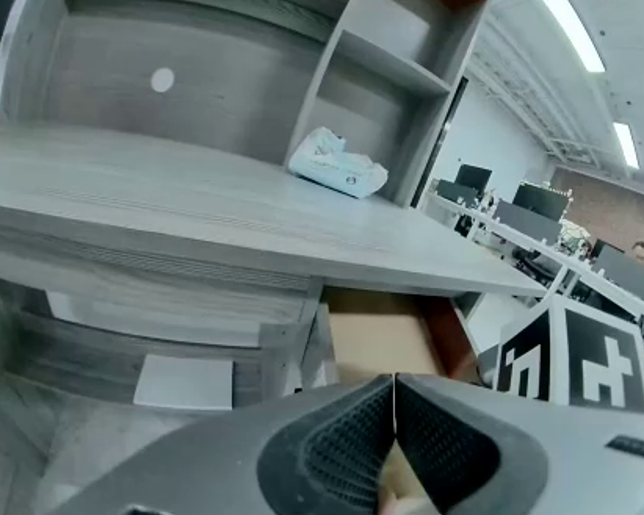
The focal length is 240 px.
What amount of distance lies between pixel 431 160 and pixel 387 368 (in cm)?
365.1

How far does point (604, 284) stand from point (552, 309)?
85.28 inches

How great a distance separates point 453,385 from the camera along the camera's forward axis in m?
0.079

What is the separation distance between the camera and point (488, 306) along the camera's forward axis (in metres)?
1.841

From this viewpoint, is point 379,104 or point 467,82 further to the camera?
point 467,82

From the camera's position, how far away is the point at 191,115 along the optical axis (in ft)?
1.446

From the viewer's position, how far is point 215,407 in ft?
1.407

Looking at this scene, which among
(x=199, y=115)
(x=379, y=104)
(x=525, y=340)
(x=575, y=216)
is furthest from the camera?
(x=575, y=216)

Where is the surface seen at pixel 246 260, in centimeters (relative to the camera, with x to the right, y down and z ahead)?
(-3.9, 0.2, 12.5)

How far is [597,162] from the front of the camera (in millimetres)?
2260

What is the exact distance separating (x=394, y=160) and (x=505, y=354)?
1.763ft

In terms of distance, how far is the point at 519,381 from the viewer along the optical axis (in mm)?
82

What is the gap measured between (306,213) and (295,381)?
0.170 metres

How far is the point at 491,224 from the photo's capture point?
7.024 feet

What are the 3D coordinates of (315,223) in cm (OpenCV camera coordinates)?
(-0.5, -2.7, 19.1)

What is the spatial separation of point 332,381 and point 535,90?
4.056m

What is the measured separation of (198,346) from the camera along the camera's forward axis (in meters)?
0.522

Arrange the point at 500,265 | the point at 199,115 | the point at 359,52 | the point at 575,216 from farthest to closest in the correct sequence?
the point at 575,216 → the point at 199,115 → the point at 359,52 → the point at 500,265

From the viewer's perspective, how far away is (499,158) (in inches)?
124.83

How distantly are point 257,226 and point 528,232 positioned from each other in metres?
2.575

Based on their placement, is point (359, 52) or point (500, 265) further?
point (359, 52)

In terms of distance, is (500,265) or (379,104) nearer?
(500,265)

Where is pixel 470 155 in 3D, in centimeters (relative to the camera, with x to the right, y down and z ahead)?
(231.5, -169.5, 312.8)
